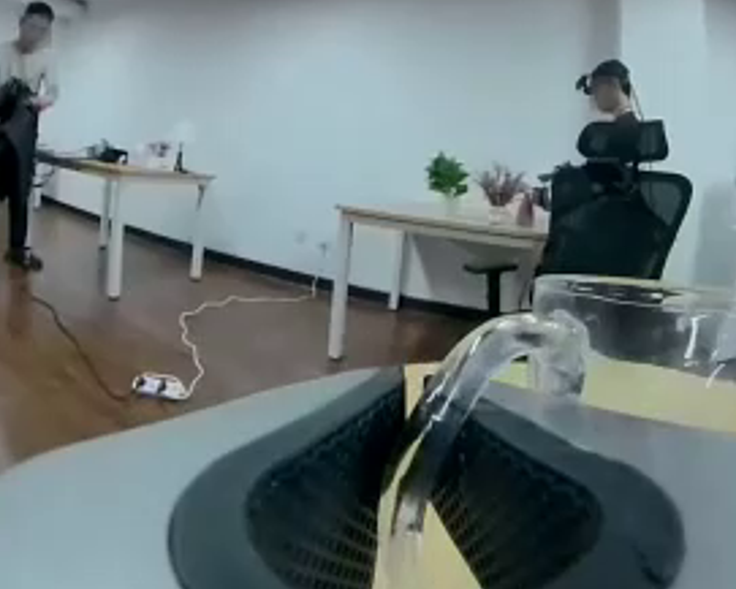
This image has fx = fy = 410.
Q1. At what distance from the camera does the point at (446, 96) appear in centimeters? A rough figure will do. Leave out the unit.
A1. 242

Q2. The point at (596, 96) is how far from the camera in centimeters? A rough figure will do. Leave out the unit.
A2. 157

Q3. Measure how far the point at (547, 158) and the point at (126, 237) are from each other. In centimeters, please. A rough figure will do. Leave out the unit.
A3. 357

Q4. The point at (547, 158) or the point at (286, 93), farther from camera?
A4. point at (286, 93)

